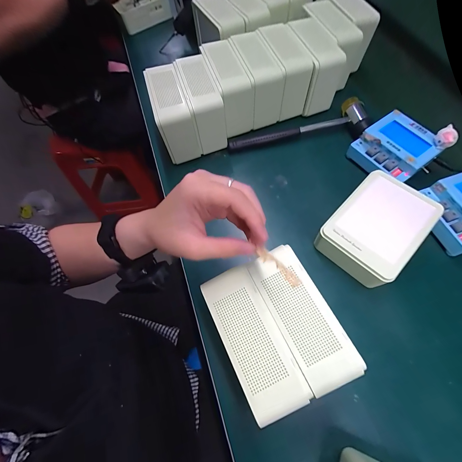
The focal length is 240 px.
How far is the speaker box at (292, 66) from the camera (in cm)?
45.3
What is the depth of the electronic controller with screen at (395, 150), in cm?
39.3
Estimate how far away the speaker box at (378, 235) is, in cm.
34.0
